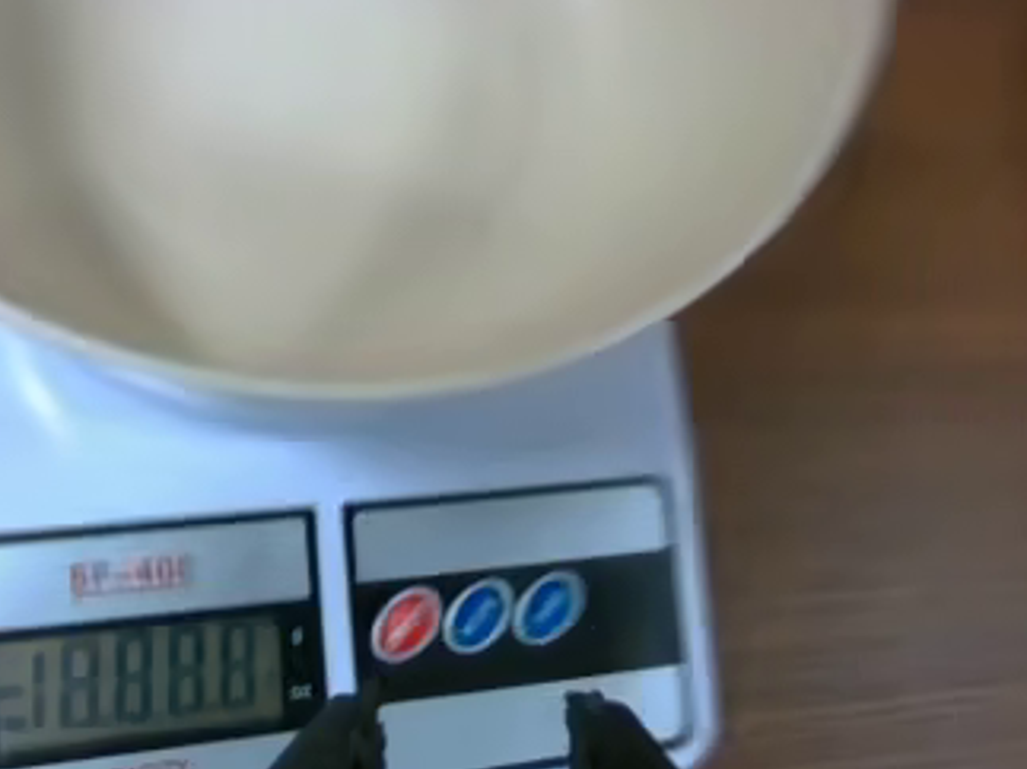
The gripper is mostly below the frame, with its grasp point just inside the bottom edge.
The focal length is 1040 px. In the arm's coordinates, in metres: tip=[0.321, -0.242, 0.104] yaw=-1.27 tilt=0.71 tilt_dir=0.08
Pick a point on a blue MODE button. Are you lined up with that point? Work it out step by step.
Blue MODE button: at (558, 595)
Where the gripper would land if lowered straight down: (371, 684)
Error right in the image: about 0.035 m
Error up in the image: about 0.017 m
Image right, in the arm's axes = (cos(yaw), sin(yaw)) = (cos(-1.27), sin(-1.27)) = (0.296, -0.955)
Image up, in the arm's axes = (-sin(yaw), cos(yaw)) = (0.955, 0.296)
Move = error right * image right + error up * image up = 0.035 * (0.296, -0.955) + 0.017 * (0.955, 0.296) = (0.027, -0.028) m
New position = tip + move = (0.321, -0.242) + (0.027, -0.028) = (0.348, -0.270) m
Distance to move = sqrt(0.027^2 + (-0.028)^2) = 0.039 m
Lined up (within 0.02 m)? 0.039 >= 0.02, so no
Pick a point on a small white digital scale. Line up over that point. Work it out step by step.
Small white digital scale: at (189, 560)
Where the gripper would land if lowered straight down: (371, 684)
Error right in the image: about -0.037 m
Error up in the image: about 0.023 m
Image right, in the arm's axes = (cos(yaw), sin(yaw)) = (cos(-1.27), sin(-1.27)) = (0.296, -0.955)
Image up, in the arm's axes = (-sin(yaw), cos(yaw)) = (0.955, 0.296)
Move = error right * image right + error up * image up = -0.037 * (0.296, -0.955) + 0.023 * (0.955, 0.296) = (0.011, 0.042) m
New position = tip + move = (0.321, -0.242) + (0.011, 0.042) = (0.332, -0.200) m
Distance to move = sqrt(0.011^2 + 0.042^2) = 0.043 m
Already lined up (within 0.02 m)? 0.043 >= 0.02, so no
